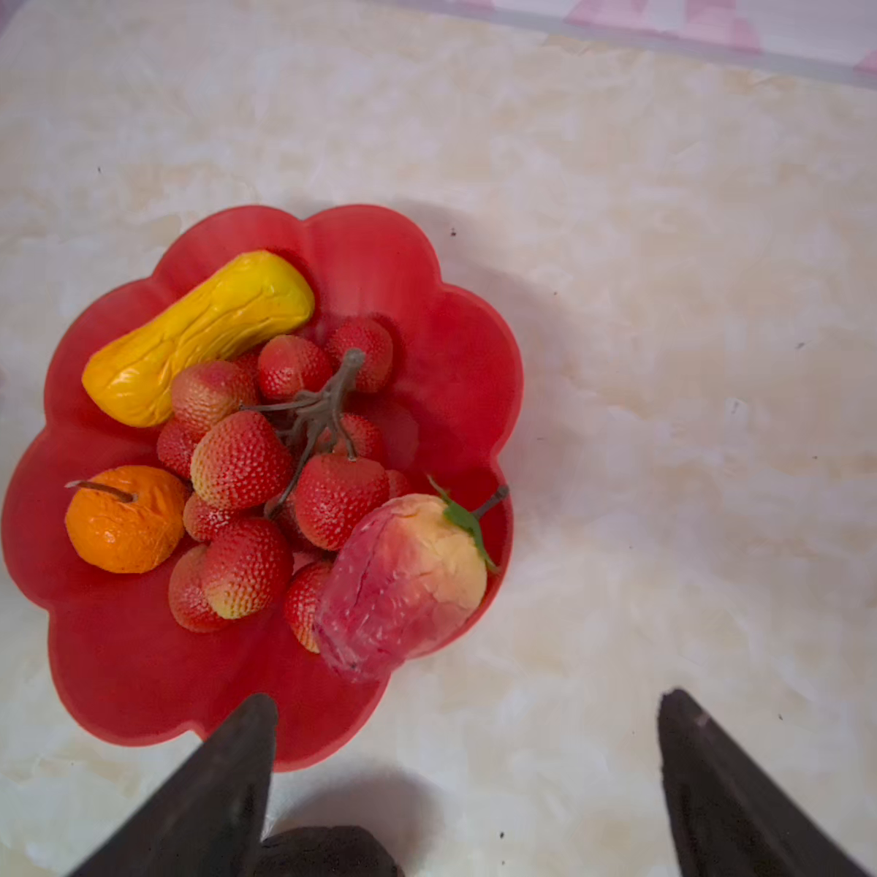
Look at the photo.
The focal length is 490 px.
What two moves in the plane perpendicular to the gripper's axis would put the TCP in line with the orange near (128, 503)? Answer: 15.4 centimetres to the left, 4.1 centimetres down.
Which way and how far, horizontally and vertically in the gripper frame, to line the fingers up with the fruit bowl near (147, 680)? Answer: 13.9 centimetres to the left, 10.1 centimetres down.
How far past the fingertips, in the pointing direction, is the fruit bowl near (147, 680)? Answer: 9.1 centimetres.
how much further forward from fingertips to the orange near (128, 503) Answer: 13.3 centimetres.
